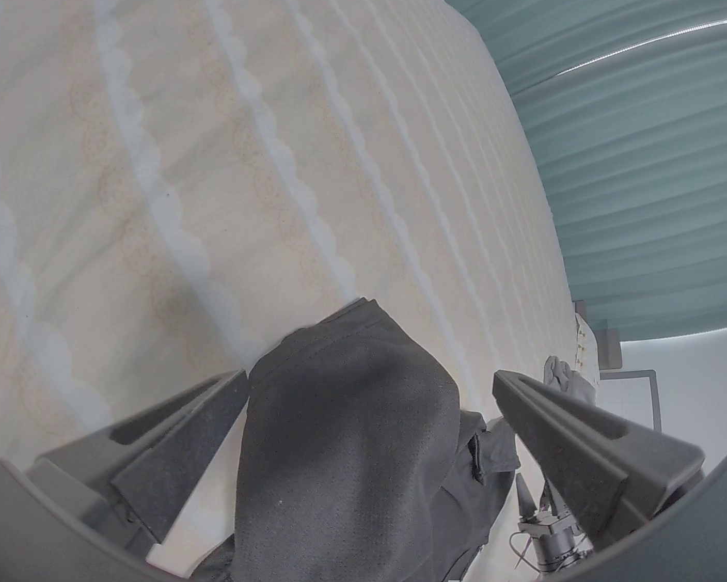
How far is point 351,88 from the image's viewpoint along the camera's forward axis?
0.634 feet

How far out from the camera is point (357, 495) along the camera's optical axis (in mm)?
105

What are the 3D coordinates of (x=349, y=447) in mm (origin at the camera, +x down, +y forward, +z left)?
(72, 116, 6)

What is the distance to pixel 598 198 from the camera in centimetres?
107.4

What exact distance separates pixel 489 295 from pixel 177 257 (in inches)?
13.58

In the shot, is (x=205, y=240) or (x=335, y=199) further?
(x=335, y=199)

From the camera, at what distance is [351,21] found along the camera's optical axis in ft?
0.653

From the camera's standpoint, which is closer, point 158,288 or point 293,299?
point 158,288

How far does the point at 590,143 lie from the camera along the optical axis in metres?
0.956

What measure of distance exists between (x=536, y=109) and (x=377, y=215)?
148.9 centimetres

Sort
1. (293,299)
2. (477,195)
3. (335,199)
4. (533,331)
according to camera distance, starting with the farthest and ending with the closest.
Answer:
1. (533,331)
2. (477,195)
3. (335,199)
4. (293,299)

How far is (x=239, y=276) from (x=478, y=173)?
0.381 metres

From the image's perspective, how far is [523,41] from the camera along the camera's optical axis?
0.847 metres

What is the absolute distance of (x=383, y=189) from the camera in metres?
0.211

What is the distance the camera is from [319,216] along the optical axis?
166mm

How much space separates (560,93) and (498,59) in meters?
0.382

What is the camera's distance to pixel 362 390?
134mm

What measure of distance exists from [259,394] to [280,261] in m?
0.071

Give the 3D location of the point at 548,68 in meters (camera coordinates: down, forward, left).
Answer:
(-1.074, 0.867, -0.932)

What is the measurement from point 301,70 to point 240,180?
0.361 feet

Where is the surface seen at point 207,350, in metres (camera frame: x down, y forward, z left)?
(0.030, 0.118, 0.074)

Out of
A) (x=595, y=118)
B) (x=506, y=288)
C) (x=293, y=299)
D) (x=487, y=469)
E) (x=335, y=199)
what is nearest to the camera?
(x=293, y=299)

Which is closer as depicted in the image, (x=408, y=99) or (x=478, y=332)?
(x=408, y=99)
